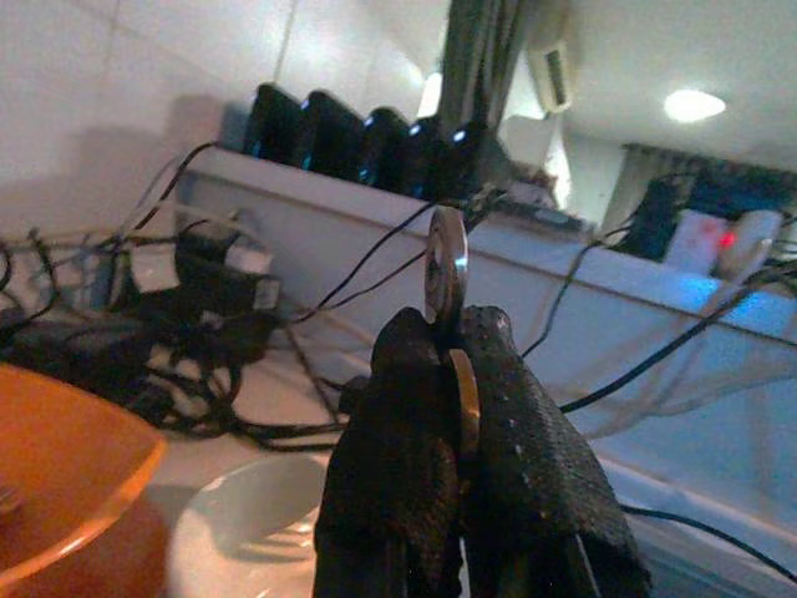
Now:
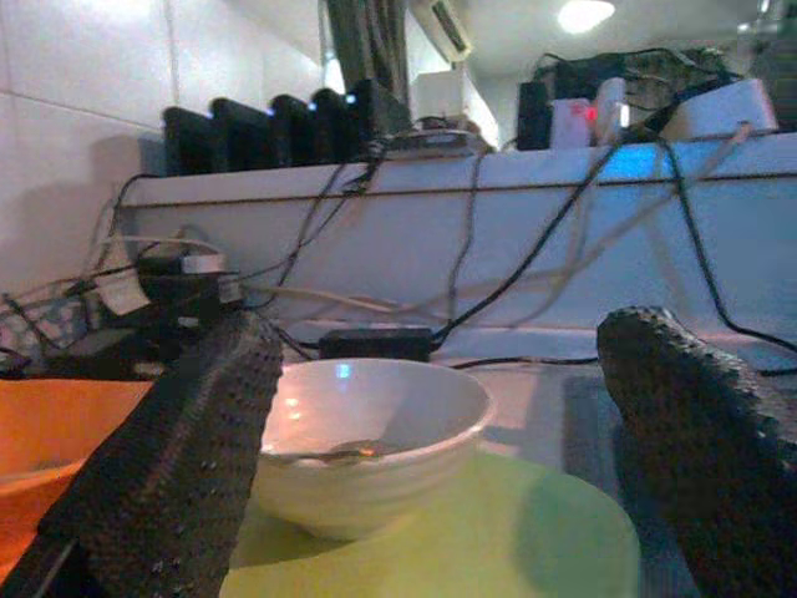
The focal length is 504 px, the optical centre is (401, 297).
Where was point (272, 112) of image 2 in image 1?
[369, 122]
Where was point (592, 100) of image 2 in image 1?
[731, 224]
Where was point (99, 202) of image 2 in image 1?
[164, 158]
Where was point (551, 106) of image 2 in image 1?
[679, 214]
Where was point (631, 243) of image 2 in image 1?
[731, 401]
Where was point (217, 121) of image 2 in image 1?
[310, 112]
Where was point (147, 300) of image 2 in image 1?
[176, 282]
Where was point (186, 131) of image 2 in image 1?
[275, 113]
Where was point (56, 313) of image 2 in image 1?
[81, 260]
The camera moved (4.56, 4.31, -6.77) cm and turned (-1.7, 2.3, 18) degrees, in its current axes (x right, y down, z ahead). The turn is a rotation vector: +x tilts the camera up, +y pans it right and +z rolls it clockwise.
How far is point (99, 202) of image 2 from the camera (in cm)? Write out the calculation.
Match in image 1: (164, 158)
Lens distortion: small
Corrected for the turn = (164, 158) rotated by (1.7, -2.3, -18) degrees = (103, 225)
Disparity in y = 225 − 202 = 23 px
Pixels from centre = 225 − 297 = -72 px
Depth = (focal length × move down − pixels from centre × move ahead) ÷ disparity = (504 × 4.31 − (-72) × (-6.77)) ÷ 23 = (2172.24 − 487.44) ÷ 23 = 1684.8 ÷ 23 = 73.3 cm
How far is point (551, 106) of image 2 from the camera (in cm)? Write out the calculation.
Match in image 1: (679, 214)
Lens distortion: small
Corrected for the turn = (679, 214) rotated by (1.7, -2.3, -18) degrees = (615, 123)
Disparity in x = 615 − 551 = 64 px
Pixels from centre = 615 − 401 = 214 px
Depth = (focal length × move right − pixels from centre × move ahead) ÷ disparity = (504 × 4.56 − 214 × (-6.77)) ÷ 64 = (2298.24 − (-1448.78)) ÷ 64 = 3747.02 ÷ 64 = 58.5 cm
